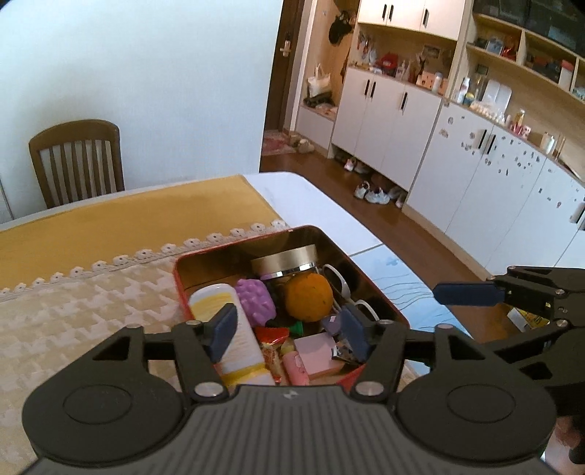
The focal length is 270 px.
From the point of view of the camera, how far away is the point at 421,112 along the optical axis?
1.655 meters

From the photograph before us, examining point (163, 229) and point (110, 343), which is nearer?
point (110, 343)

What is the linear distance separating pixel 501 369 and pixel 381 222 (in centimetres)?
197.9

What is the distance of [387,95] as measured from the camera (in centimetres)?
185.4

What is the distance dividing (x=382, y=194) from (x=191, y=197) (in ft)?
6.227

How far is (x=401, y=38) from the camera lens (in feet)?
5.804

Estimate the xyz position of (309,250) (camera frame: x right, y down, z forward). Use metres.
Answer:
(0.022, 0.007, 0.291)

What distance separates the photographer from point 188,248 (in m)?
0.363

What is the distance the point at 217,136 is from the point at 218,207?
0.858 meters

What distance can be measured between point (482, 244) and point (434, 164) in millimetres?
662

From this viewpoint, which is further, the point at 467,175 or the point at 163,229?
the point at 467,175

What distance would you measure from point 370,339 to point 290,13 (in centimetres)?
319.7

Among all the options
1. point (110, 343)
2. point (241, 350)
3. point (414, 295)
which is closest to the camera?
point (110, 343)

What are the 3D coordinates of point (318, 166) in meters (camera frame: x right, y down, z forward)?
(0.277, -0.736, 2.508)

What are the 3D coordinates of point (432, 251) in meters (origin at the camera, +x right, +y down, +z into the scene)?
(1.004, 0.054, 1.738)

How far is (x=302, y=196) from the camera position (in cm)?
52.4

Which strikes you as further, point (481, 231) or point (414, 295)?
point (481, 231)

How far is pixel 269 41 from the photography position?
3.149 ft

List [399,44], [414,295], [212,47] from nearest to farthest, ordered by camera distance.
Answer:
[414,295] → [212,47] → [399,44]

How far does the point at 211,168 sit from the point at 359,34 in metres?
1.932

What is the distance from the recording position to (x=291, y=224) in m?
0.448

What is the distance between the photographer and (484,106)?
1323 millimetres

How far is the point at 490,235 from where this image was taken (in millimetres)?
1460
